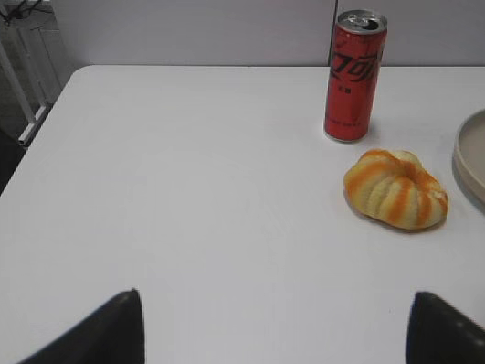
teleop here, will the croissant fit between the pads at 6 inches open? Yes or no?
yes

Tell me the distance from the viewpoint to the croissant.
The distance between the lens and the croissant is 17.5 inches.

